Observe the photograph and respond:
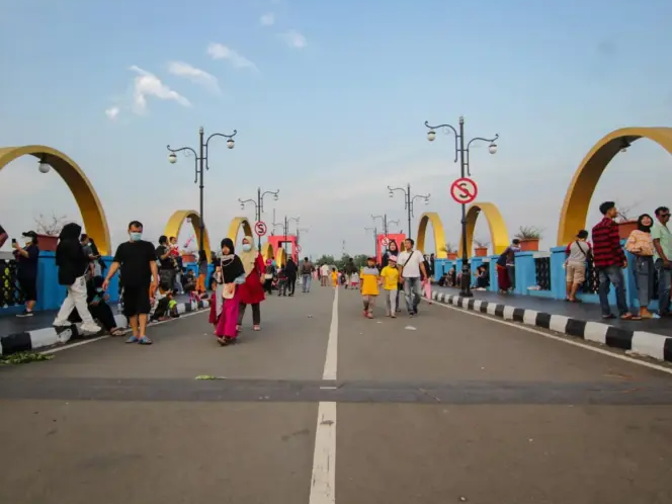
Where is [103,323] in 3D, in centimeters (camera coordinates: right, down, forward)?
(-401, 123, 981)

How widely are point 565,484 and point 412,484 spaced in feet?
2.63

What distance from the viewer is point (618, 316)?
10.3 metres

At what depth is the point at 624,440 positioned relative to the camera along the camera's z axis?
3.79 metres

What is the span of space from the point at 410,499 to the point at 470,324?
30.0ft

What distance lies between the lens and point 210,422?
13.7 feet

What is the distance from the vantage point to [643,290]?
33.3 feet

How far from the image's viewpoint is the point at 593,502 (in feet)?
9.31

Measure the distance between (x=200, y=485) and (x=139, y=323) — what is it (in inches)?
241

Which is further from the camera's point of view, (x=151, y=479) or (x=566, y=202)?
(x=566, y=202)

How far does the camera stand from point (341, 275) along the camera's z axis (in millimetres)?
46421

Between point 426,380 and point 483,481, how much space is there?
2634mm

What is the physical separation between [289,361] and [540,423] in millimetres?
3394

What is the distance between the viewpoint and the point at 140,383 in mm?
5549

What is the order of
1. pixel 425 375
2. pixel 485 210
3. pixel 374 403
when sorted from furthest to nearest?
pixel 485 210, pixel 425 375, pixel 374 403

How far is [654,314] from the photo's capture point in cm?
1060

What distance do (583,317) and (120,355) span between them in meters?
7.97

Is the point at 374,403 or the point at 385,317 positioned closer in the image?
the point at 374,403

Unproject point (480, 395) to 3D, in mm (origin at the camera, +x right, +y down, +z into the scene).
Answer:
(1262, 1254, 5060)

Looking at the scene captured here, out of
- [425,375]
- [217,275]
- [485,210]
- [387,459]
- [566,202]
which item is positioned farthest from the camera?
[485,210]

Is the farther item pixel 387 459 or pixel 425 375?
pixel 425 375

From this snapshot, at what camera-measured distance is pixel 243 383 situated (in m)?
5.56

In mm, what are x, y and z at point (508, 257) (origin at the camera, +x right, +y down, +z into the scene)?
(6590, 214, 22053)
